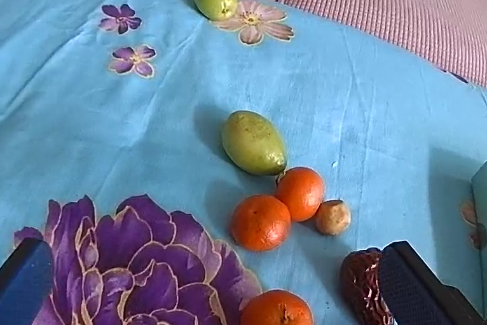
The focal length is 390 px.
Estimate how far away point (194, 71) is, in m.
0.328
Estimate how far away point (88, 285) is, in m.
0.198
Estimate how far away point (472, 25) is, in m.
0.502
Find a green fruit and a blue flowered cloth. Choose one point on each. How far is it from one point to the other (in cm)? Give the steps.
Green fruit: pixel (250, 139), depth ~ 26.0 cm
Blue flowered cloth: pixel (66, 113), depth ~ 27.6 cm
Offset across the image ~ 13.5 cm
Depth offset = 27.6 - 26.0 = 1.6 cm
Distance = sqrt(offset across the image**2 + depth offset**2) = sqrt(13.5**2 + 1.6**2) = 13.6 cm
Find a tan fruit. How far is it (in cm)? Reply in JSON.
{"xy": [334, 214], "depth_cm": 23.9}
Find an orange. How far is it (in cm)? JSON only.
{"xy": [278, 317], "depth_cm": 17.9}
